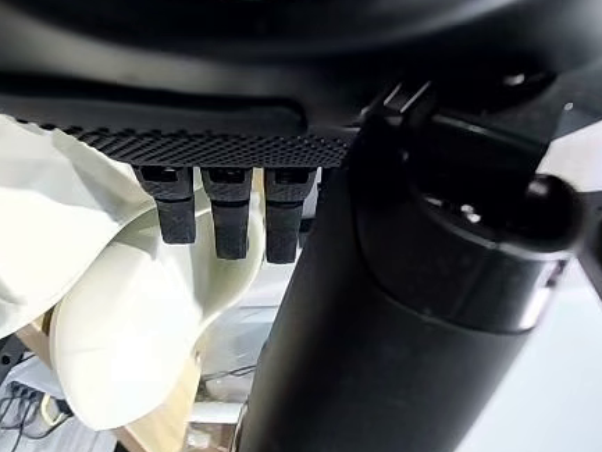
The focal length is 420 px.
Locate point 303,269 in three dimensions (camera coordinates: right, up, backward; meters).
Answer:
(0.000, -0.007, -0.068)

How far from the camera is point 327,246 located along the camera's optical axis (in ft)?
0.205

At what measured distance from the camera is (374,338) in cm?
6.3

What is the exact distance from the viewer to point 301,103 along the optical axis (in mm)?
58

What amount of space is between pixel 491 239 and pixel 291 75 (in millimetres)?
32

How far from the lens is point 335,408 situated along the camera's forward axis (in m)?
0.071

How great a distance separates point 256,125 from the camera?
6.4cm

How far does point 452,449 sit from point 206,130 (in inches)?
2.73

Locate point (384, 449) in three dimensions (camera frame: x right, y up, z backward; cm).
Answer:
(1.4, -3.9, -7.4)

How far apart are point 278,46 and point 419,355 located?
46mm

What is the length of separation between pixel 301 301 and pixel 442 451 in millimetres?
37

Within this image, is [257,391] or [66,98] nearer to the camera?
[66,98]

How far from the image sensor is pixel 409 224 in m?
0.055

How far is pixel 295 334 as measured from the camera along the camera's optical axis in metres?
0.071

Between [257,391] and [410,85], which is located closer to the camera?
[410,85]

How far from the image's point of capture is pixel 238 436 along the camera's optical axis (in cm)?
9.3

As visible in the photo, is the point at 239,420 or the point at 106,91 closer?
the point at 106,91

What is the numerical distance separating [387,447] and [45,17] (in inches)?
3.23

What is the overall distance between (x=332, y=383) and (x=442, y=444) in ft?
0.073

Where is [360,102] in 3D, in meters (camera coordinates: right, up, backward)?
(0.008, 0.017, -0.059)

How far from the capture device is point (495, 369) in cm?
6.4
